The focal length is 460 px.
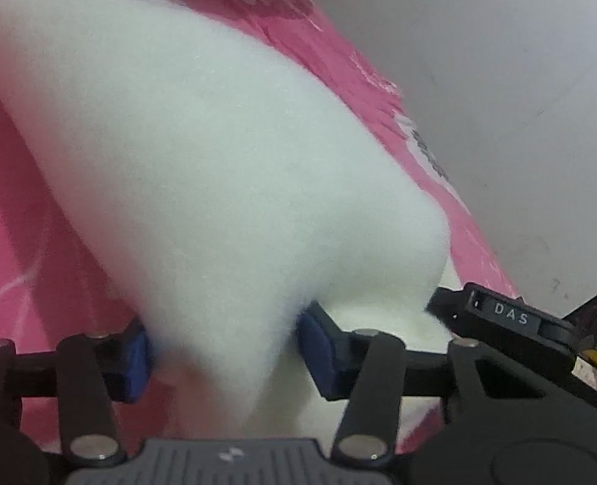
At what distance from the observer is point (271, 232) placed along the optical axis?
5.83 inches

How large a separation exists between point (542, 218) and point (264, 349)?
135.6 cm

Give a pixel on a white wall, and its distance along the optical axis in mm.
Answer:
[561,66], 1185 mm

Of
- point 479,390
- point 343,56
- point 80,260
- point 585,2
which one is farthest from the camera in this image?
point 585,2

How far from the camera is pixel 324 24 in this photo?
2.750 feet

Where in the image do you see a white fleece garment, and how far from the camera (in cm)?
(177, 157), 14.6 cm

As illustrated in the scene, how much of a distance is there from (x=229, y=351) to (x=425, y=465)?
0.09m

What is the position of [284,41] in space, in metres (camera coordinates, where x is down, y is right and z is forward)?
(-0.275, -0.013, 0.593)

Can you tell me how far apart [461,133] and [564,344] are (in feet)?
4.24

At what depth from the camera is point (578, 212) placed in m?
1.19

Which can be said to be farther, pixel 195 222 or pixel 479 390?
pixel 195 222

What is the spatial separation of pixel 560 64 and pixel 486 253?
88.3cm

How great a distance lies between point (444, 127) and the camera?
4.692 feet

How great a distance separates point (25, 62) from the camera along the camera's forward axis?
152 mm

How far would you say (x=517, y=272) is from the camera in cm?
131.9

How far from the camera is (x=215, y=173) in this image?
0.15 m

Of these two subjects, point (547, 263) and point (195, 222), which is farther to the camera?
point (547, 263)

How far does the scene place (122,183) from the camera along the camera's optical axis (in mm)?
144

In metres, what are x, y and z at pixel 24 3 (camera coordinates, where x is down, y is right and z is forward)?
(-0.104, -0.116, 0.154)
